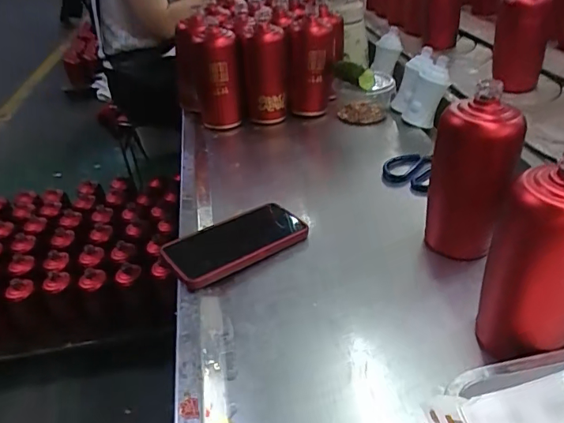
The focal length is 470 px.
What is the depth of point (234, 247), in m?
0.56
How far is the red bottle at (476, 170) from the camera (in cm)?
50.9
